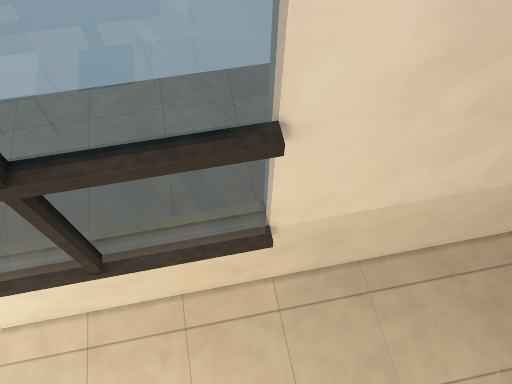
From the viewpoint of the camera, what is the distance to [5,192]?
1.063 metres

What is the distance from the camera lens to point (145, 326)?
2.466 metres

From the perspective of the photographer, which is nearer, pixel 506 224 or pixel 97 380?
pixel 97 380

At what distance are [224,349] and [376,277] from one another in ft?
3.577

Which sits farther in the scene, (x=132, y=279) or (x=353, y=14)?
(x=132, y=279)

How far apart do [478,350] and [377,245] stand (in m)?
0.876

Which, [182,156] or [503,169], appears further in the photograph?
[503,169]

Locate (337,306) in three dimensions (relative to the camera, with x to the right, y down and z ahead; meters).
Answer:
(0.523, 0.735, 2.530)

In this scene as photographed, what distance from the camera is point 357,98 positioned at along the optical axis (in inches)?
45.19

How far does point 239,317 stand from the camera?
249.4 centimetres

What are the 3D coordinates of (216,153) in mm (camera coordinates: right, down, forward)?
(-111, -108, 1107)

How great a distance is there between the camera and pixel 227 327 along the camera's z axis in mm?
2465

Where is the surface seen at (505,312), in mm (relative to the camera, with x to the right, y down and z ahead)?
(1594, 770, 2516)

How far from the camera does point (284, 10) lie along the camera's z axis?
872mm

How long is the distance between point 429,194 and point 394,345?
106.8cm

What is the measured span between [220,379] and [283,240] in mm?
961

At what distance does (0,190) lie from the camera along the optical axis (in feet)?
3.448

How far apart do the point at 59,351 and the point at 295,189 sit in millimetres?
1859

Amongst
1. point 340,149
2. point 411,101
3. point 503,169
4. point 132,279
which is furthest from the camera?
point 132,279

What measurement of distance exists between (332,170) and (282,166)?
22.0cm

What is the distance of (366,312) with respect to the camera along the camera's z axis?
2.512m

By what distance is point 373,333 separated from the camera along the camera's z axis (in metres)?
2.452

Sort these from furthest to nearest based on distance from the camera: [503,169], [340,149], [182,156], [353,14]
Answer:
[503,169]
[340,149]
[182,156]
[353,14]
